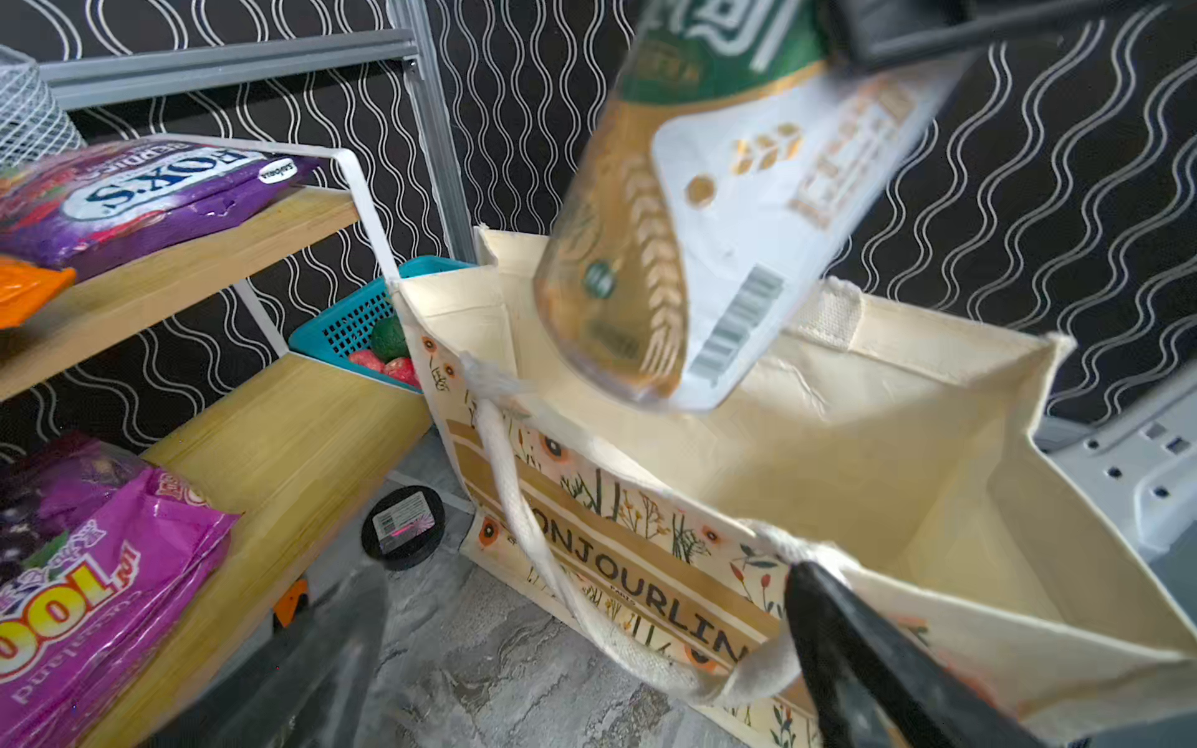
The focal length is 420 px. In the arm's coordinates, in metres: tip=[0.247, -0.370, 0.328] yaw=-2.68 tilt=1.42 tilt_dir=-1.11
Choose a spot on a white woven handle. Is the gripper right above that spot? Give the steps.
White woven handle: at (767, 671)
Where the gripper would land: below the picture
Error right in the picture ≈ 0.075 m
Error up in the picture ≈ 0.024 m
Picture right, in the arm's axes = (cos(yaw), sin(yaw)) = (cos(-2.68), sin(-2.68)) = (-0.895, -0.445)
Picture up, in the arm's axes = (-sin(yaw), cos(yaw)) = (0.445, -0.895)
Move = error right · picture right + error up · picture up = 0.075 · (-0.895, -0.445) + 0.024 · (0.445, -0.895) = (-0.056, -0.055) m
Target = tip + move = (0.247, -0.370) + (-0.056, -0.055) = (0.191, -0.425) m
Distance to move = √((-0.056)² + (-0.055)²) = 0.078 m
Lined up (within 0.02 m)? 0.078 ≥ 0.02, so no
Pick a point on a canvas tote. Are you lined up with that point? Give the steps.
Canvas tote: at (866, 460)
Where the gripper would land: below the picture
Error right in the picture ≈ 0.178 m
Error up in the picture ≈ 0.131 m
Picture right, in the arm's axes = (cos(yaw), sin(yaw)) = (cos(-2.68), sin(-2.68)) = (-0.895, -0.445)
Picture up, in the arm's axes = (-sin(yaw), cos(yaw)) = (0.445, -0.895)
Move = error right · picture right + error up · picture up = 0.178 · (-0.895, -0.445) + 0.131 · (0.445, -0.895) = (-0.101, -0.196) m
Target = tip + move = (0.247, -0.370) + (-0.101, -0.196) = (0.146, -0.566) m
Distance to move = √((-0.101)² + (-0.196)²) = 0.220 m
Lined up (within 0.02 m)? 0.220 ≥ 0.02, so no
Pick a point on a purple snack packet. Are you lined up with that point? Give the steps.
Purple snack packet: at (101, 204)
Where the gripper would land: below the picture
Error right in the picture ≈ -0.217 m
Error up in the picture ≈ 0.147 m
Picture right, in the arm's axes = (cos(yaw), sin(yaw)) = (cos(-2.68), sin(-2.68)) = (-0.895, -0.445)
Picture up, in the arm's axes = (-sin(yaw), cos(yaw)) = (0.445, -0.895)
Move = error right · picture right + error up · picture up = -0.217 · (-0.895, -0.445) + 0.147 · (0.445, -0.895) = (0.260, -0.035) m
Target = tip + move = (0.247, -0.370) + (0.260, -0.035) = (0.507, -0.405) m
Distance to move = √(0.260² + (-0.035)²) = 0.262 m
Lined up (within 0.02 m)? 0.262 ≥ 0.02, so no
